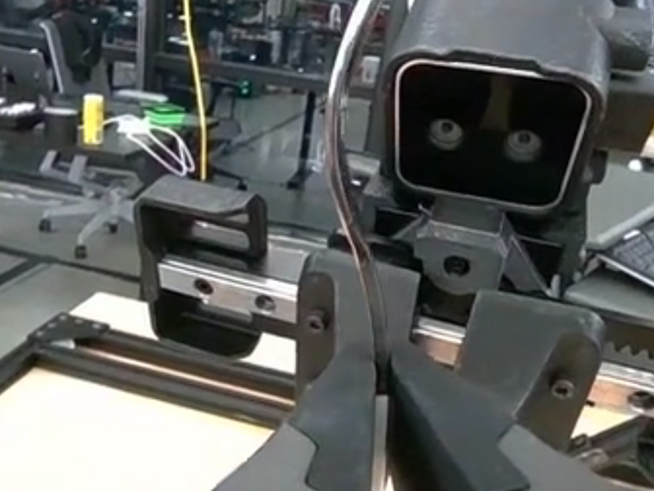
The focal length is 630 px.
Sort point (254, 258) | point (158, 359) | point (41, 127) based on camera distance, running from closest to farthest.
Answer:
1. point (254, 258)
2. point (158, 359)
3. point (41, 127)

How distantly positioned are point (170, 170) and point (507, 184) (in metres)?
1.932

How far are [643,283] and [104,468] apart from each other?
2.393 feet

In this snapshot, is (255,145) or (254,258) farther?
(255,145)

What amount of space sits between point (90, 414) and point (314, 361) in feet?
1.549

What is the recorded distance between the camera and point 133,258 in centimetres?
296.0

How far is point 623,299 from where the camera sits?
85.3cm

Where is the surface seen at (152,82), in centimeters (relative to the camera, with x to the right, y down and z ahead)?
(-92.6, -86.0, 333.5)

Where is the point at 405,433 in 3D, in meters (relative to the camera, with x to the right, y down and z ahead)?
(0.010, 0.025, 0.084)

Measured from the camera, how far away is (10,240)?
2.948m

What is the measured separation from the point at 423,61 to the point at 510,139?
1.15 inches

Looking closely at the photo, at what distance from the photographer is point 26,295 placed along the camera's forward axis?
98.79 inches

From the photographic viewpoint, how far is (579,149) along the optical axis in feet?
0.480

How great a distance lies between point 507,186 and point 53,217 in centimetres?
328.7

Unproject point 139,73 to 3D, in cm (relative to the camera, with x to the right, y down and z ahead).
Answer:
(-98.6, -90.0, 329.1)

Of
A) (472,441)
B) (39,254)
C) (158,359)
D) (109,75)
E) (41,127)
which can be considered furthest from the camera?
(109,75)

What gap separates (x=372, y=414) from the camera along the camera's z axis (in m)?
0.078

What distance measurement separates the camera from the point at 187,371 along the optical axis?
63.1 cm

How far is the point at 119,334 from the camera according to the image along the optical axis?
0.669m

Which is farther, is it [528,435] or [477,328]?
[477,328]

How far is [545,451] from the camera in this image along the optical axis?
68 millimetres

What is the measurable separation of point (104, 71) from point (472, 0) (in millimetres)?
3382

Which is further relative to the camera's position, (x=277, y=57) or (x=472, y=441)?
(x=277, y=57)
